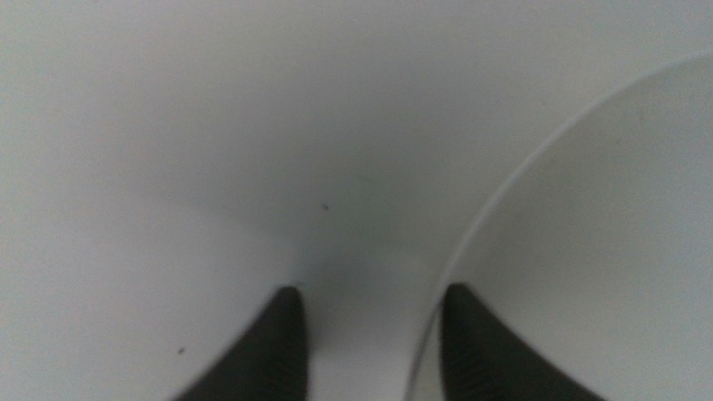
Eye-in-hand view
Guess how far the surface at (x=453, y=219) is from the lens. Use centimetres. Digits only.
14.1

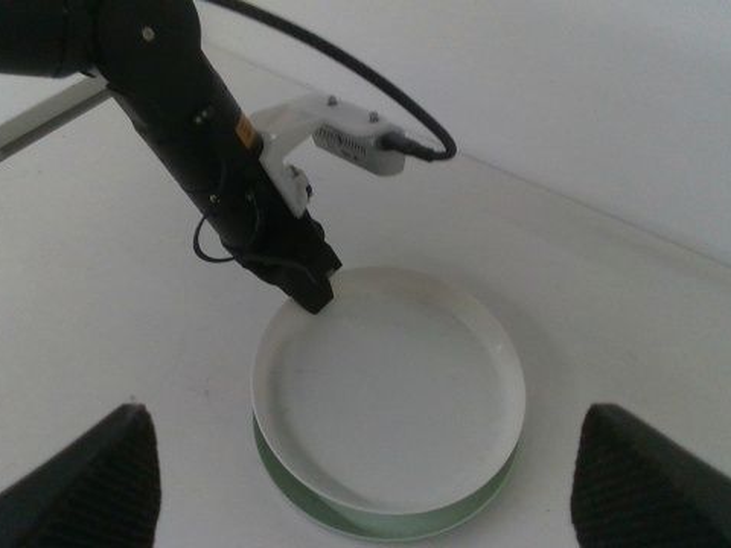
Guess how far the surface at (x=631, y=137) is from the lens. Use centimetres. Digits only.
58.3

